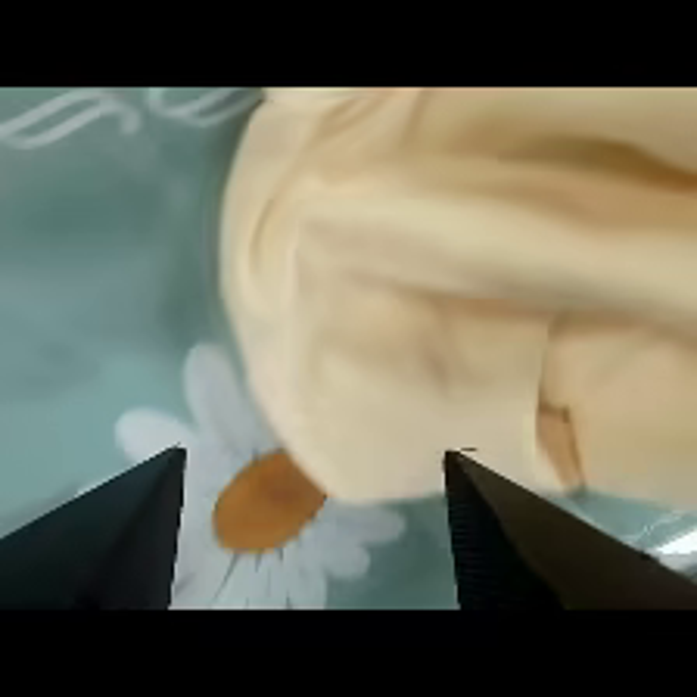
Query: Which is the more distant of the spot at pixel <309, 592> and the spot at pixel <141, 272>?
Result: spot at pixel <309, 592>
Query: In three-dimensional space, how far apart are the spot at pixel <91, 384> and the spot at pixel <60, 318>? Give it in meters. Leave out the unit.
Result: 0.019
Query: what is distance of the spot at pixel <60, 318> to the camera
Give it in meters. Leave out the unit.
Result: 0.165
